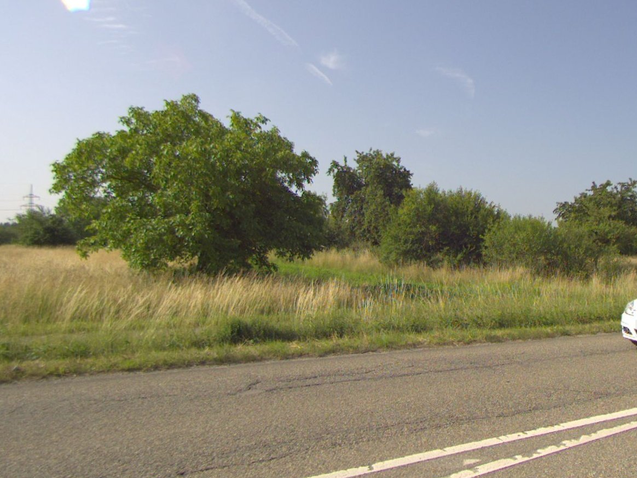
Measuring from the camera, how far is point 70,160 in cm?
2145

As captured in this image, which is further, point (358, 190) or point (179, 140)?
point (358, 190)

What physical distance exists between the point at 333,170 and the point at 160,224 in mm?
37452

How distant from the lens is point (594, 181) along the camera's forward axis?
53.1 meters

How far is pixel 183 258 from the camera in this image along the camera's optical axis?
946 inches

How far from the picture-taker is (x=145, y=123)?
889 inches

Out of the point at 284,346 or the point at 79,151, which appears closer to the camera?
the point at 284,346

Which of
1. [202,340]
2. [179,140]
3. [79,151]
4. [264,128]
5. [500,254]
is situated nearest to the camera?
[202,340]

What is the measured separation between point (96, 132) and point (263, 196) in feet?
24.1

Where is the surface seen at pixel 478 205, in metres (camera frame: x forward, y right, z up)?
(35.92, 10.95, 2.21)

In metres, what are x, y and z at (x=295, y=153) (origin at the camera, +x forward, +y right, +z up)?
(23.20, -0.89, 3.45)

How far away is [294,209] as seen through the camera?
1006 inches

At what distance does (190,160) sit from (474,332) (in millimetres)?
13366

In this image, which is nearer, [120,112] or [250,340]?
[250,340]

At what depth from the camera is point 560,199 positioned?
53216 mm

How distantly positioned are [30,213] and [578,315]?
7581 cm

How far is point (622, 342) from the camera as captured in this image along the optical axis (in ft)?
28.5

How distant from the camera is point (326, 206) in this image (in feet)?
165

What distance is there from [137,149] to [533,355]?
19.0 metres

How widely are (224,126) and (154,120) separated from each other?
8.87 ft

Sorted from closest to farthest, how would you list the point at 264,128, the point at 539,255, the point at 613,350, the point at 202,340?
the point at 613,350 → the point at 202,340 → the point at 264,128 → the point at 539,255

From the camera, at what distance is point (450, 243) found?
3667cm

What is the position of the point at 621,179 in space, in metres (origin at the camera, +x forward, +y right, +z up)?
(50.74, 30.43, 5.85)
